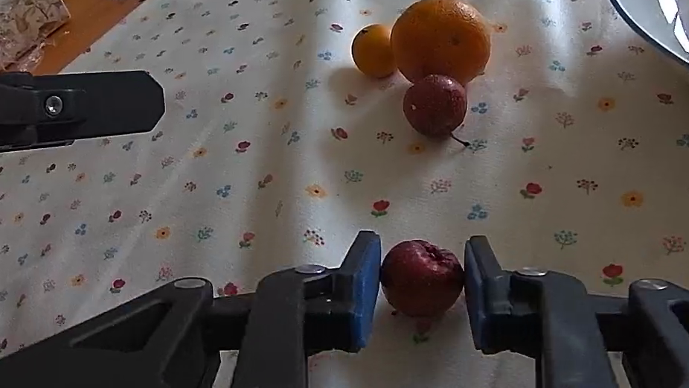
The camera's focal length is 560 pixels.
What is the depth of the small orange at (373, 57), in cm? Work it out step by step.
Real size ≈ 2.5 cm
Endpoints: (367, 25), (377, 78)
Apparent size = √((377 - 367)² + (78 - 25)²) = 54 px
Distance = focal length × real size / apparent size = 560 × 2.5 / 54 = 25.9 cm
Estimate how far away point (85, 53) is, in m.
0.366
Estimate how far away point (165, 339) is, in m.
0.069
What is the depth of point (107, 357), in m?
0.060
